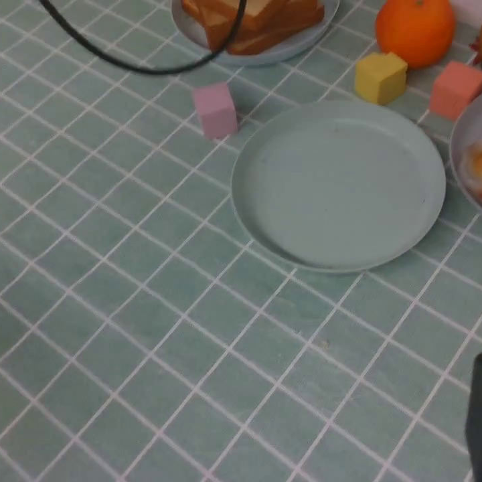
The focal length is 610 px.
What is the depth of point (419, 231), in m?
0.507
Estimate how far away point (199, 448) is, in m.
0.439
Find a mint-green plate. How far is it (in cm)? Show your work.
Position in the image: (341, 179)
Endpoints: (231, 186), (444, 186)
Size in the image = 444 - 231 = 213 px
Actual size ≈ 18.5 cm
Depth = focal length · actual size / size in the image = 610 · 18.5 / 213 = 53.0 cm
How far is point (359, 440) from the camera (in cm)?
43.1
